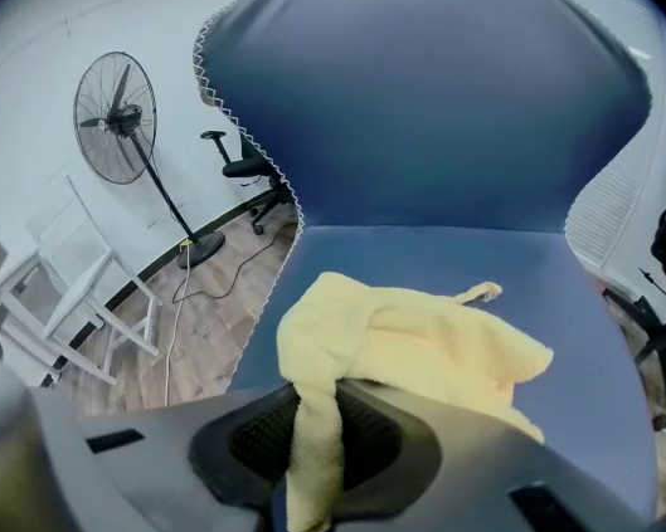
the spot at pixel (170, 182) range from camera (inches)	42.3
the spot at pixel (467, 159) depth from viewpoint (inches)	6.0
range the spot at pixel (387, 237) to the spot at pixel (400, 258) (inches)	1.4
